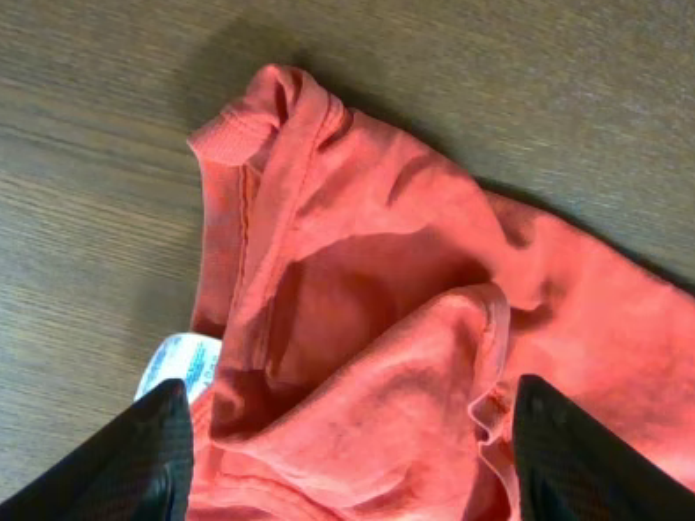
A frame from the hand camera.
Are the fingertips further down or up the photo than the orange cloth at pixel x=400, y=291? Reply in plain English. In the photo, the fingertips appear further down.
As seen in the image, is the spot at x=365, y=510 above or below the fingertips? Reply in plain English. The spot at x=365, y=510 appears below the fingertips in the image.
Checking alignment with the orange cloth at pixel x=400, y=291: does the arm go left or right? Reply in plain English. With respect to the fingers, the orange cloth at pixel x=400, y=291 is located on the right.
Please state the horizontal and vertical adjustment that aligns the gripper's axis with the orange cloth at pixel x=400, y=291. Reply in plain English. The sideways and vertical offset from the gripper's axis to the orange cloth at pixel x=400, y=291 is 18 mm right and 61 mm down.
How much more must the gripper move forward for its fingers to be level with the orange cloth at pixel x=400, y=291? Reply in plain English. In the pointing direction, the distance still to close between the jaws and the orange cloth at pixel x=400, y=291 is 122 mm.
